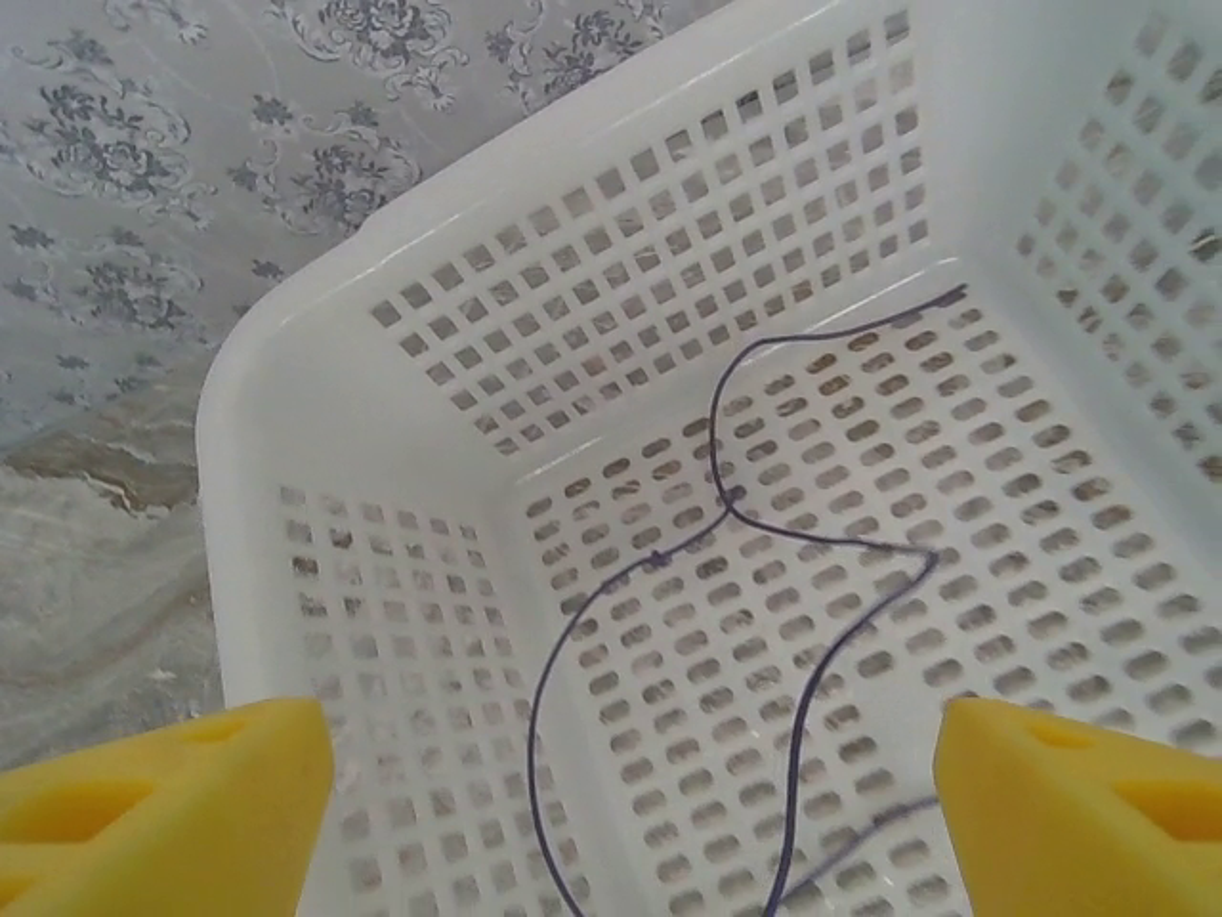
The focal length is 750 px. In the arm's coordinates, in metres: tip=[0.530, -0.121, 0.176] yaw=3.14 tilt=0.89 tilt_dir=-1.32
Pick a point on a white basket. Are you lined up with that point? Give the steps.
White basket: at (451, 425)
Going straight down, the gripper lands at: (778, 765)
Error right in the picture ≈ -0.089 m
Error up in the picture ≈ 0.101 m
Picture right, in the arm's axes = (cos(yaw), sin(yaw)) = (cos(3.14), sin(3.14)) = (-1.000, 0.002)
Picture up, in the arm's axes = (-sin(yaw), cos(yaw)) = (-0.002, -1.000)
Move = error right × picture right + error up × picture up = -0.089 × (-1.000, 0.002) + 0.101 × (-0.002, -1.000) = (0.089, -0.101) m
New position = tip + move = (0.530, -0.121) + (0.089, -0.101) = (0.619, -0.222) m
Length of the move = √(0.089² + (-0.101)²) = 0.135 m
Lined up (within 0.02 m)? 0.135 ≥ 0.02, so no
